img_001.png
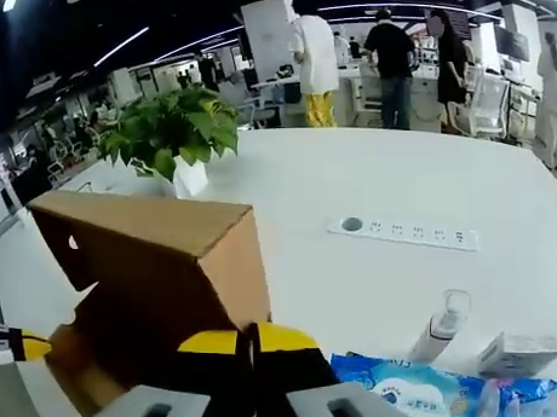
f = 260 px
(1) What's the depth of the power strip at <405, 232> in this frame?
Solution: 418 mm.
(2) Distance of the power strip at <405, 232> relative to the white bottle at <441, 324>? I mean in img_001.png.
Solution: 260 mm.
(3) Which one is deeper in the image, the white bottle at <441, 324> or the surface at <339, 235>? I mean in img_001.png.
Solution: The surface at <339, 235>.
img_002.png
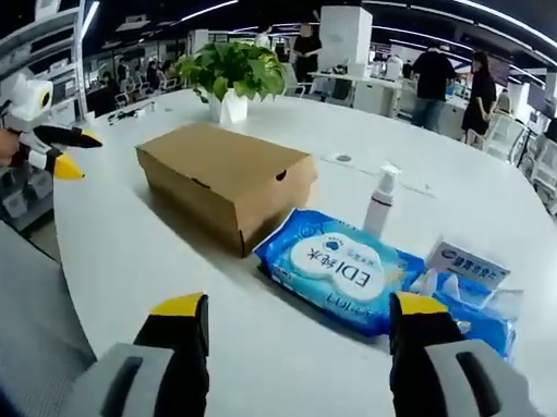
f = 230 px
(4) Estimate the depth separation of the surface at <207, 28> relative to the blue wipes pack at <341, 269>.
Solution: 4524 mm.
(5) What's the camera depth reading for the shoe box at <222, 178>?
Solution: 272 mm.
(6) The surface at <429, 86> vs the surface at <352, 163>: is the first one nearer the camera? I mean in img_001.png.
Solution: No.
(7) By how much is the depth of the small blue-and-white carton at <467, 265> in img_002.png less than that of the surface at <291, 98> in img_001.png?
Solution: 4116 mm.
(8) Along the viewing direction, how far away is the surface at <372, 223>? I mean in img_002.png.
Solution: 271 mm.
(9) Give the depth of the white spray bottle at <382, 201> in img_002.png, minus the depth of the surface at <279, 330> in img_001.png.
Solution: 145 mm.
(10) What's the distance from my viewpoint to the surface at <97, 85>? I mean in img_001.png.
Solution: 4410 mm.
